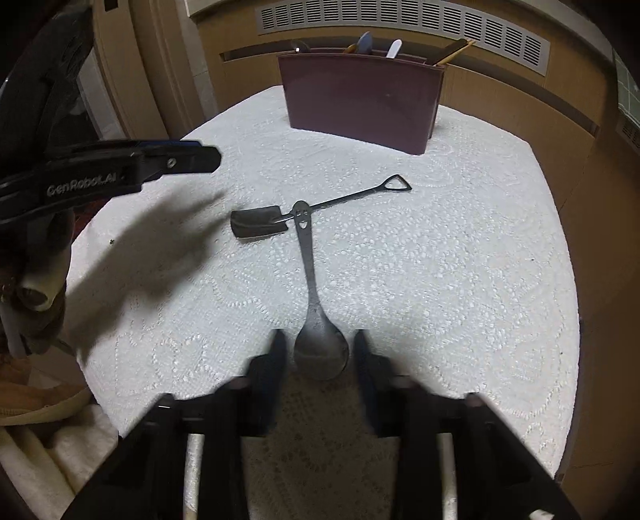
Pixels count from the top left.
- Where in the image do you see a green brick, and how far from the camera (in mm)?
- No green brick in view, so I can't say.
- Is pixel (284, 160) more remote from the camera than the small shovel-shaped spoon?
- Yep.
